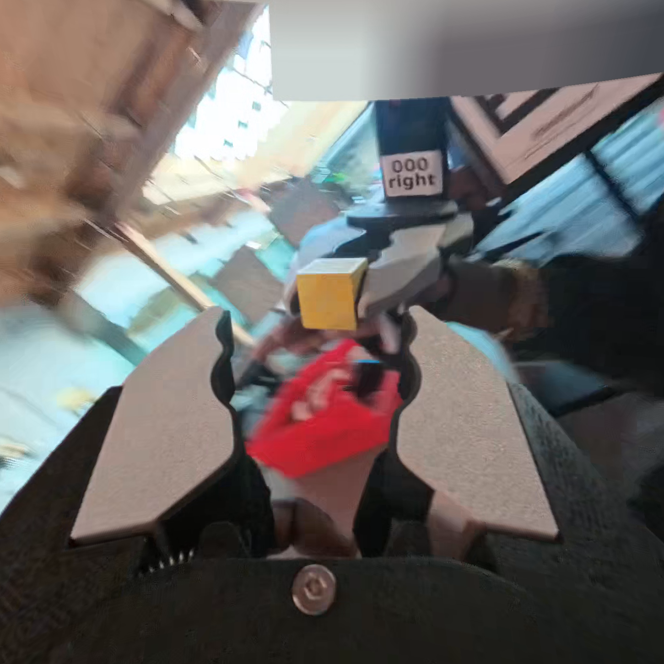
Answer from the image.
If I drew a straight line from the red bin seen at [316, 434] to the spot at pixel [510, 175], how long would it be?
A. 874 mm
B. 477 mm
B
Quick one: depth of the red bin seen at [316, 434]?
A. 961 mm
B. 550 mm
B
How far into the scene is the cube seen at [328, 300], counting from the camera?
A. 152 mm
B. 329 mm
A
